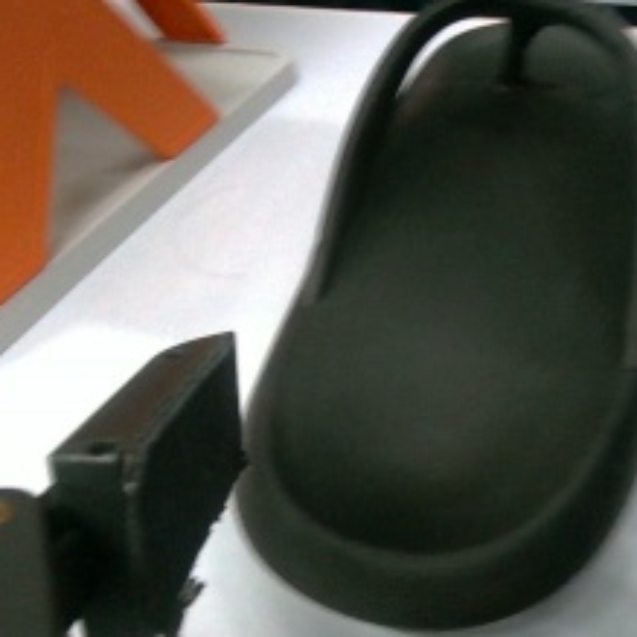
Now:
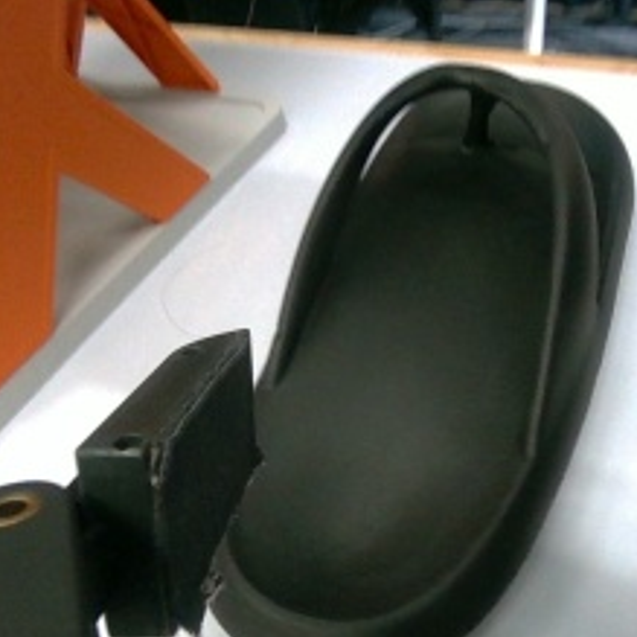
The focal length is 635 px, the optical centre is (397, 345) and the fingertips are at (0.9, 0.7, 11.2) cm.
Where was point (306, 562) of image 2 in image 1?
[363, 489]
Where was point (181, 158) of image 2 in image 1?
[191, 91]
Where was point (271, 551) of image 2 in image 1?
[321, 476]
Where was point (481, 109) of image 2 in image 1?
[518, 46]
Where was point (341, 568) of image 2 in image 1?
[408, 495]
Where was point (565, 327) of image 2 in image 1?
out of view
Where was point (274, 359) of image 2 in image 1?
[314, 274]
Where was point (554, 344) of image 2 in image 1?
out of view
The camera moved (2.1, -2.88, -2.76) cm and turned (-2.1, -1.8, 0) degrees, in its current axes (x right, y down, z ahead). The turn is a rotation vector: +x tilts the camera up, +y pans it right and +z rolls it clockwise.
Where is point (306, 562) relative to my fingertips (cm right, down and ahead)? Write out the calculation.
In image 1: (363, 489)
Lens distortion: small
Without the rotation = (363, 489) rotated by (2.1, 1.8, 0) degrees = (383, 465)
Disparity in y = 465 - 562 = -97 px
Pixels from centre = 465 - 345 = 120 px
Depth = (focal length * move down - pixels from centre * move ahead) / disparity = (635 * (-2.88) - 120 * (-2.76)) / (-97) = (-1828.8 - (-331.2)) / (-97) = -1497.6 / (-97) = 15.4 cm
Right of the camera = (x - centre x) * depth / focal length = (306 - 397) * 15.4 / 635 = -2.2 cm
Down from the camera = (y - centre y) * depth / focal length = (562 - 345) * 15.4 / 635 = 5.3 cm
Offset = (right, down, depth) - fingertips = (-2.2, 5.3, 15.4) - (0.9, 0.7, 11.2) = (-3.1, 4.6, 4.2) cm
Between the fingers? no
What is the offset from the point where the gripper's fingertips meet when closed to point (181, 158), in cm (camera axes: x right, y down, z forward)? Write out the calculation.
In image 1: (191, 91)
Lens distortion: small
Without the rotation = (191, 91) rotated by (2.1, 1.8, 0) degrees = (210, 66)
Disparity in y = 66 - 158 = -92 px
Pixels from centre = 66 - 345 = -279 px
Depth = (focal length * move down - pixels from centre * move ahead) / disparity = (635 * (-2.88) - (-279) * (-2.76)) / (-92) = (-1828.8 - 770.04) / (-92) = -2598.84 / (-92) = 28.2 cm
Right of the camera = (x - centre x) * depth / focal length = (181 - 397) * 28.2 / 635 = -9.6 cm
Down from the camera = (y - centre y) * depth / focal length = (158 - 345) * 28.2 / 635 = -8.3 cm
Offset = (right, down, depth) - fingertips = (-9.6, -8.3, 28.2) - (0.9, 0.7, 11.2) = (-10.5, -9.0, 17.0) cm
Between the fingers? no
